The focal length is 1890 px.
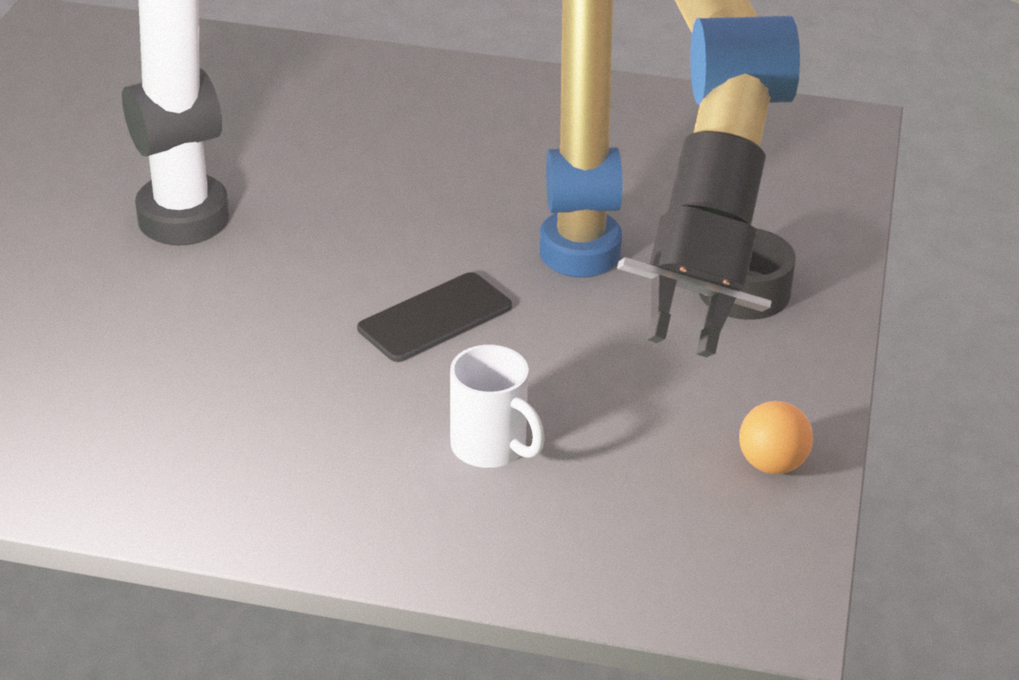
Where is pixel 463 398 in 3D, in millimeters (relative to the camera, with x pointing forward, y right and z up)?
(1705, -41, -53)

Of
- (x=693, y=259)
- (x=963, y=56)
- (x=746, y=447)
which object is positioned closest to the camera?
(x=693, y=259)

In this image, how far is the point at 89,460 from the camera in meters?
1.744

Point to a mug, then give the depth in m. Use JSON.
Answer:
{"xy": [491, 408], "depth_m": 1.701}

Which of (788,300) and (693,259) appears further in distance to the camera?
(788,300)

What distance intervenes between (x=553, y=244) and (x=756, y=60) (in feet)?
1.919

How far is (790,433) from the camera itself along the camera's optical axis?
1.704m

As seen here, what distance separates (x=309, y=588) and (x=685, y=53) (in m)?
2.758

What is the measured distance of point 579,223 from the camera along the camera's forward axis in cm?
195.4

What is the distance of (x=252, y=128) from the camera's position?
219.4 centimetres

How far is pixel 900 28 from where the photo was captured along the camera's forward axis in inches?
169.07

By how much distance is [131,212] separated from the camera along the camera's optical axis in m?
2.057

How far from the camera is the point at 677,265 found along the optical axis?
54.07 inches

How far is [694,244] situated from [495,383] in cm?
43.6

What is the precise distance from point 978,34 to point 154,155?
276.1 cm

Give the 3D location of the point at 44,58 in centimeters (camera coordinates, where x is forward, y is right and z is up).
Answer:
(231.0, -56.7, 34.3)

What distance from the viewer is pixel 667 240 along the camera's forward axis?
138.3 cm

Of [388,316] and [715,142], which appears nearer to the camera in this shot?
[715,142]

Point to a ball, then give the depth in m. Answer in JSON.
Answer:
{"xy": [776, 437], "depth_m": 1.702}
